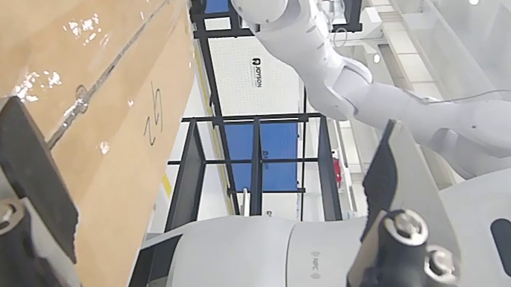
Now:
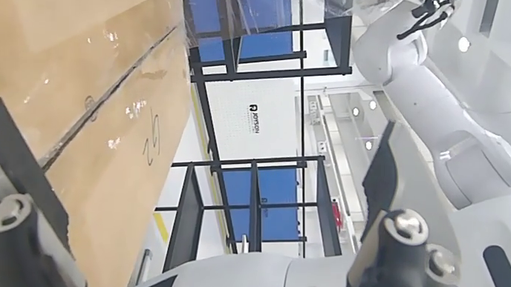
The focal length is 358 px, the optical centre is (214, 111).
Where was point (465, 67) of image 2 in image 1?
[474, 21]
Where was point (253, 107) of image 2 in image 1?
[256, 61]
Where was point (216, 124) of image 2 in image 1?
[218, 77]
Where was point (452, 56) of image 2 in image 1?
[462, 9]
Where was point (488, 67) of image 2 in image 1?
[497, 21]
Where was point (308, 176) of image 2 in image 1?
[309, 130]
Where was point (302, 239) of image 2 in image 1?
[301, 189]
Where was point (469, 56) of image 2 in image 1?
[478, 9]
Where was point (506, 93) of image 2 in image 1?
out of view
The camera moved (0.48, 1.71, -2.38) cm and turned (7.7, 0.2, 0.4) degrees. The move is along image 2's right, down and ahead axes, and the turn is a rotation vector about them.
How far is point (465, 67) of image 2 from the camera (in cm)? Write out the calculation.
Match in image 1: (474, 21)
Lens distortion: too large to triangulate
Estimated depth ≈ 500.5 cm
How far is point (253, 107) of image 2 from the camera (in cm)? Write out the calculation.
Match in image 1: (256, 61)
Lens distortion: small
Corrected for the turn = (256, 61) rotated by (-7.7, -0.2, -0.4) degrees = (254, 109)
Disparity in y = 109 − 107 = 2 px, too small to triangulate
Estimated depth ≈ 353.0 cm
